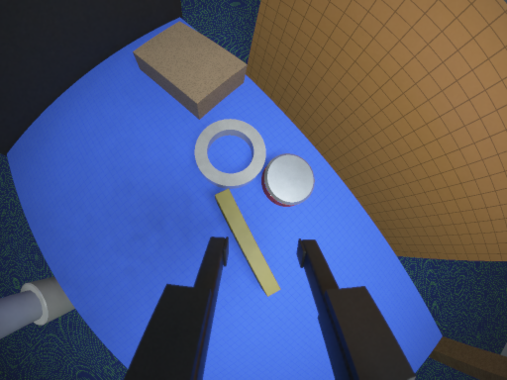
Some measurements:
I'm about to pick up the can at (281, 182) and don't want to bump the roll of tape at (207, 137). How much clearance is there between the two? 5 mm
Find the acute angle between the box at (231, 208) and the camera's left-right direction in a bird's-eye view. 63 deg
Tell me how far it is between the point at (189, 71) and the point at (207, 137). 121 mm
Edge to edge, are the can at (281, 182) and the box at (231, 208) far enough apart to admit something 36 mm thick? Yes
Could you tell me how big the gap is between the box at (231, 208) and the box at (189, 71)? 143 mm
